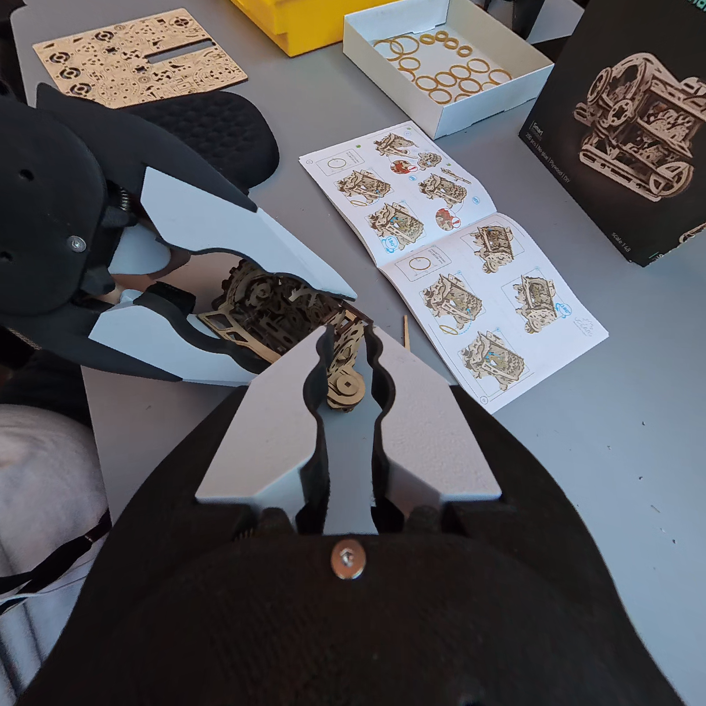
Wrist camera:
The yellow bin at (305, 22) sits 0.340 m from the camera.
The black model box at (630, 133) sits 0.246 m from the camera.
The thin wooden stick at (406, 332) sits 0.241 m from the camera.
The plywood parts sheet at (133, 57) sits 0.340 m from the camera.
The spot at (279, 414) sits 0.084 m from the camera.
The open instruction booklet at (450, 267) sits 0.259 m from the camera.
